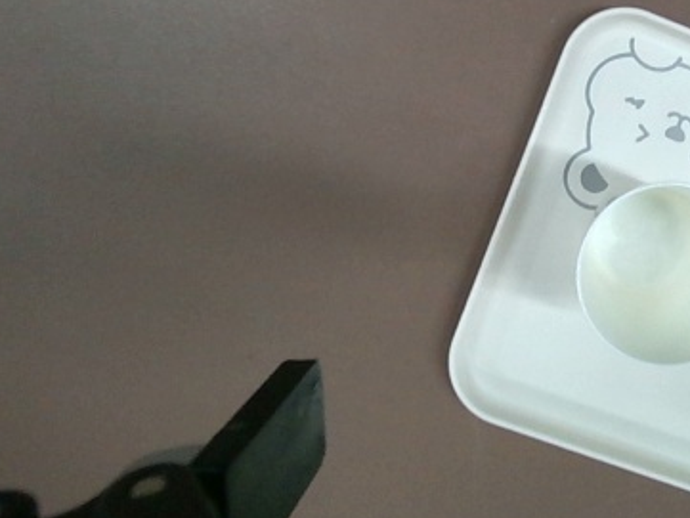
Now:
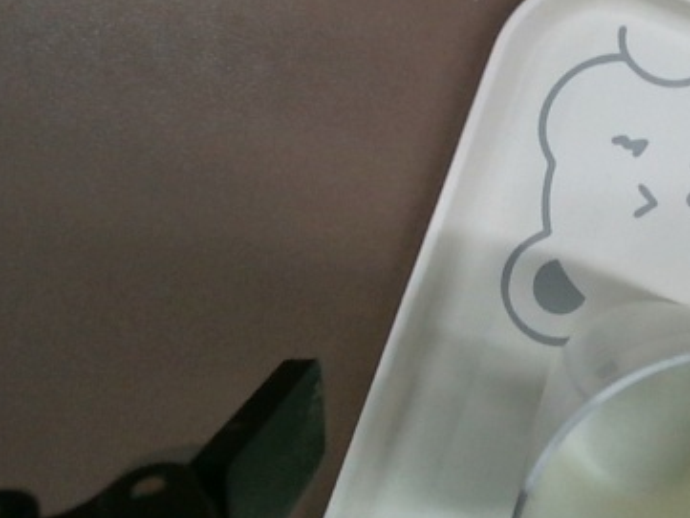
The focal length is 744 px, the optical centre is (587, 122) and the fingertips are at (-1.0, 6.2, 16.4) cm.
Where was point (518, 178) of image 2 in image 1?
[574, 119]
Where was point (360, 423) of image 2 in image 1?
[488, 247]
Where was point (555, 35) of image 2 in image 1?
[595, 41]
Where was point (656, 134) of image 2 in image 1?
[649, 97]
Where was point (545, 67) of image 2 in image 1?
[590, 59]
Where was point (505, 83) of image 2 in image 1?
[569, 67]
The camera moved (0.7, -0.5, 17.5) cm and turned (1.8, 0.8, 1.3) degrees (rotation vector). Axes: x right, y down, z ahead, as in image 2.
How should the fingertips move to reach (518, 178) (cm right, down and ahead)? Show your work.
Same point in image 1: (574, 119)
Lens distortion: small
Without the rotation = (574, 119) rotated by (-1.8, -0.8, -1.3) degrees = (564, 143)
Parallax in x = 564 - 518 = 46 px
Pixels from centre = 564 - 587 = -23 px
Depth = (focal length * move right - pixels from centre * move ahead) / parallax = (744 * 0.7 - (-23) * 17.5) / 46 = (520.8 - (-402.5)) / 46 = 923.3 / 46 = 20.1 cm
Right of the camera = (x - centre x) * depth / focal length = (518 - 587) * 20.1 / 744 = -1.9 cm
Down from the camera = (y - centre y) * depth / focal length = (178 - 122) * 20.1 / 744 = 1.5 cm
Offset = (right, down, depth) - fingertips = (-1.9, 1.5, 20.1) - (-1.0, 6.2, 16.4) = (-0.9, -4.7, 3.7) cm
Between the fingers? no
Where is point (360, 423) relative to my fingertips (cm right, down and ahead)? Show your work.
Same point in image 1: (488, 247)
Lens distortion: small
Without the rotation = (488, 247) rotated by (-1.8, -0.8, -1.3) degrees = (480, 274)
Parallax in y = 274 - 423 = -149 px
Pixels from centre = 274 - 122 = 152 px
Depth = (focal length * move down - pixels from centre * move ahead) / parallax = (744 * (-0.5) - 152 * 17.5) / (-149) = (-372 - 2660) / (-149) = -3032 / (-149) = 20.3 cm
Right of the camera = (x - centre x) * depth / focal length = (360 - 587) * 20.3 / 744 = -6.2 cm
Down from the camera = (y - centre y) * depth / focal length = (423 - 122) * 20.3 / 744 = 8.2 cm
Offset = (right, down, depth) - fingertips = (-6.2, 8.2, 20.3) - (-1.0, 6.2, 16.4) = (-5.2, 2.0, 3.9) cm
Between the fingers? no
